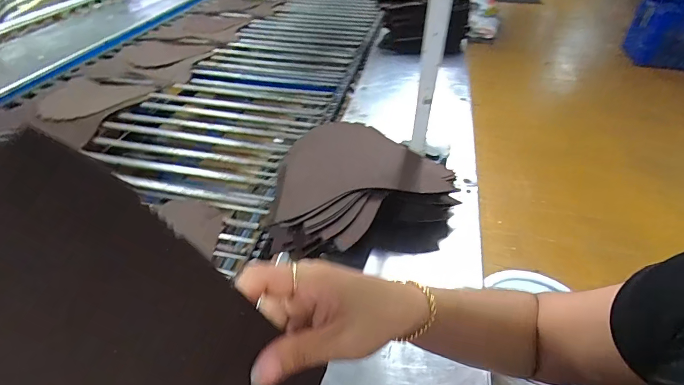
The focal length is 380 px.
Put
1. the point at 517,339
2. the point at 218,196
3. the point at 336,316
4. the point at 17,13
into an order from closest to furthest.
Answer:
the point at 336,316 < the point at 517,339 < the point at 218,196 < the point at 17,13

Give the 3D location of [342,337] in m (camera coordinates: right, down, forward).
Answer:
(0.000, 0.085, 0.224)

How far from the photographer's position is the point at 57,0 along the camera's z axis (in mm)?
1476

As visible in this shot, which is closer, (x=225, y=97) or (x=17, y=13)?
(x=225, y=97)

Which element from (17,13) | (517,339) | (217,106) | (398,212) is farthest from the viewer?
(17,13)

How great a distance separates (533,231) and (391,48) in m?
0.985

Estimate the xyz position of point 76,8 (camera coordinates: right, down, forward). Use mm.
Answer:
(-1052, -728, 1518)

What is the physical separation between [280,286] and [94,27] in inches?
61.10

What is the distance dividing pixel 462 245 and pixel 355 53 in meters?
0.743

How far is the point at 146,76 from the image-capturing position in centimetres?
107.7

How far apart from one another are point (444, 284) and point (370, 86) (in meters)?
0.549

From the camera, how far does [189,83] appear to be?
3.499 ft

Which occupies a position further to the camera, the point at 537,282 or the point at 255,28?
the point at 255,28

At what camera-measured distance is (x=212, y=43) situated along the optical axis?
1304 mm

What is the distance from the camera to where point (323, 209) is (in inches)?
21.78

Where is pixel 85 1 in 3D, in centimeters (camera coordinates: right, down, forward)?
(-104.7, -78.1, 156.4)

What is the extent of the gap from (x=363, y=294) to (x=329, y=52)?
43.56 inches

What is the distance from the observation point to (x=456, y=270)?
772 mm

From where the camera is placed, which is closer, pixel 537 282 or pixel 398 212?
pixel 398 212

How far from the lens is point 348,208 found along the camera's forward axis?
1.831ft

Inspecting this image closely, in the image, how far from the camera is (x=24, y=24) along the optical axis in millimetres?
1319

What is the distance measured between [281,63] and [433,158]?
671mm

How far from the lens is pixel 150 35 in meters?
1.375
